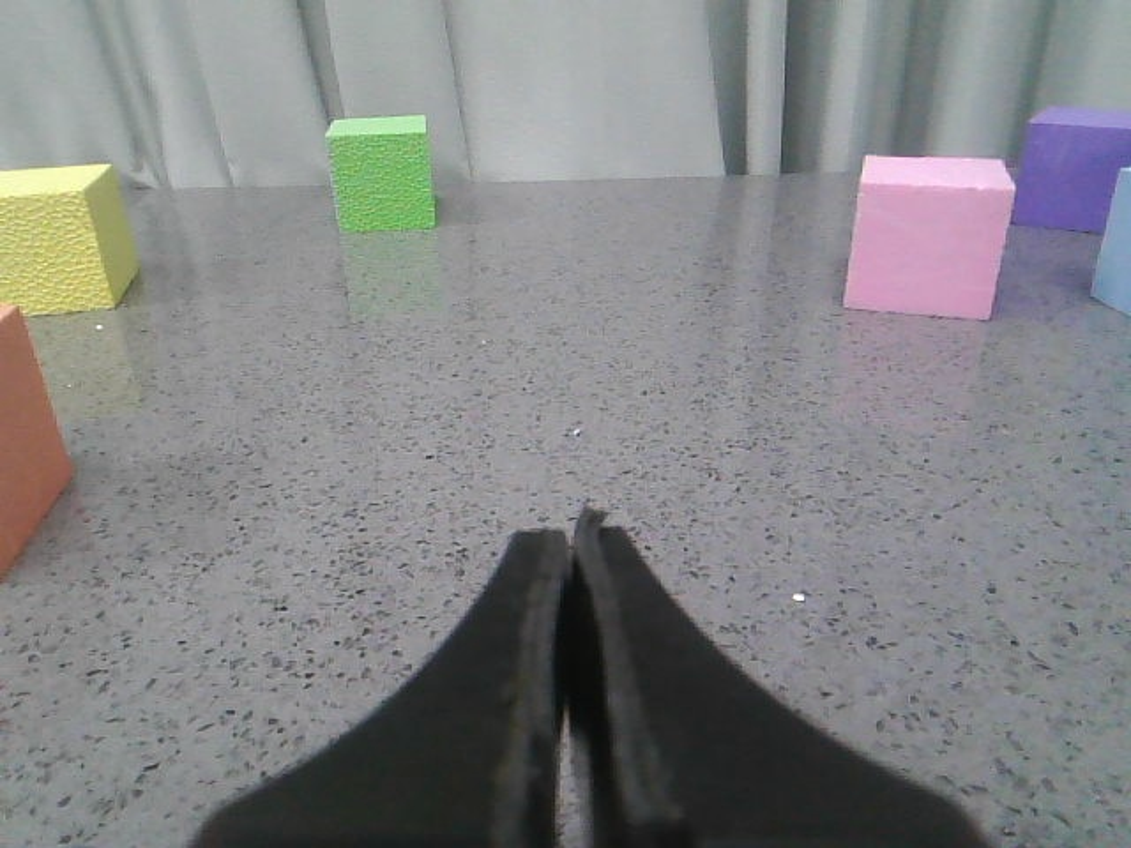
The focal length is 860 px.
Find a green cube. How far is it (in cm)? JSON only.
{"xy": [382, 174], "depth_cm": 53.7}
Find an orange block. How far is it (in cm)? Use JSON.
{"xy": [27, 435], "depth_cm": 26.8}
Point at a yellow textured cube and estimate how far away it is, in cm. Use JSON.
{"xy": [60, 241], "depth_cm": 41.9}
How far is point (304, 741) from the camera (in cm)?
19.1
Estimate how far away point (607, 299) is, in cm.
43.3
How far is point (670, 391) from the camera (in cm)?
33.9
